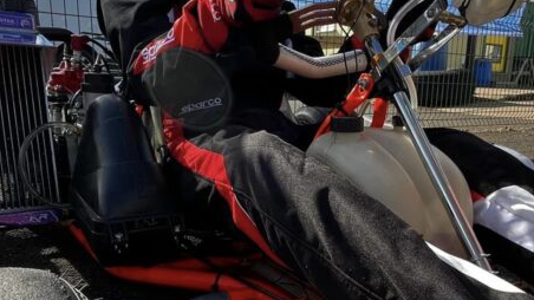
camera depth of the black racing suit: 1.019 meters
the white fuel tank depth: 1.140 meters
